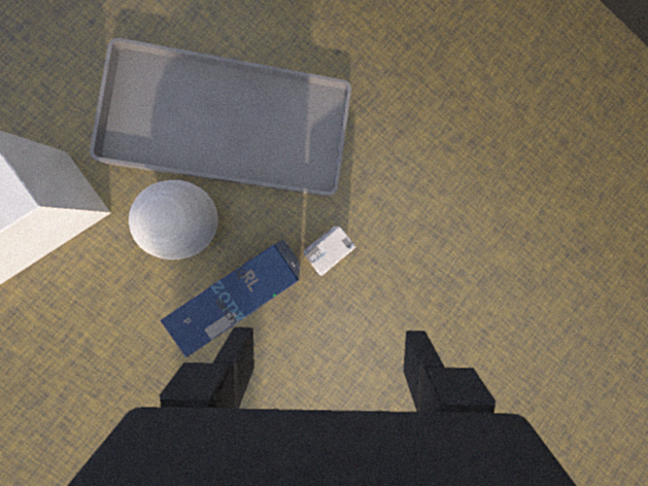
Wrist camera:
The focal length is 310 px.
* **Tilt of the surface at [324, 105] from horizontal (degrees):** 0
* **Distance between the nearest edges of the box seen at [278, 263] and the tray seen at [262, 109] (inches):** 1.8
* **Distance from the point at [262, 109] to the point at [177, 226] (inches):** 5.5
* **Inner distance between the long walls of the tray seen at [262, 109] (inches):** 4.2
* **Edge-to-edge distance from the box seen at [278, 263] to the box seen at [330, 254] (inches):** 0.4
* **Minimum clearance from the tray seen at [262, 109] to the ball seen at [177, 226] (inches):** 0.5
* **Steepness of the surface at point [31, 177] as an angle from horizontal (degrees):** 90
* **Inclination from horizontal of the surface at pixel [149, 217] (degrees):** 10
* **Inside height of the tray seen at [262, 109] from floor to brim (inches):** 0.5
